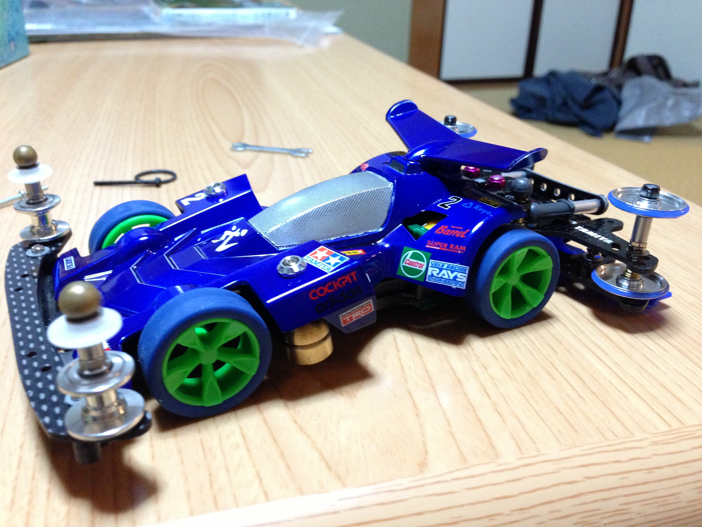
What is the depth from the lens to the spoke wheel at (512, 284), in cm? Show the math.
Opposite edges: (539, 234), (490, 323)
True size across the view ≈ 2.6 cm
Apparent size = sqrt((539 - 490)^2 + (323 - 234)^2) = 102 px
Focal length ≈ 670 px
Distance from the camera = focal length * true size / apparent size = 670 * 2.6 / 102 = 17.1 cm
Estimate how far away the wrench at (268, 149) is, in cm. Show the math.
Opposite edges: (231, 146), (311, 152)
True size across the view ≈ 3.9 cm
Apparent size = sqrt((311 - 231)^2 + (152 - 146)^2) = 80 px
Distance from the camera = focal length * true size / apparent size = 670 * 3.9 / 80 = 32.7 cm
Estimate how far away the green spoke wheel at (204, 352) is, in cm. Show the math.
Opposite edges: (137, 349), (272, 349)
True size across the view ≈ 2.8 cm
Apparent size = 272 - 137 = 135 px
Distance from the camera = focal length * true size / apparent size = 670 * 2.8 / 135 = 13.9 cm
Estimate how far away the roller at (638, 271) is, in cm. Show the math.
Opposite edges: (653, 183), (626, 309)
True size across the view ≈ 3.3 cm
Apparent size = sqrt((653 - 626)^2 + (309 - 183)^2) = 129 px
Distance from the camera = focal length * true size / apparent size = 670 * 3.3 / 129 = 17.1 cm
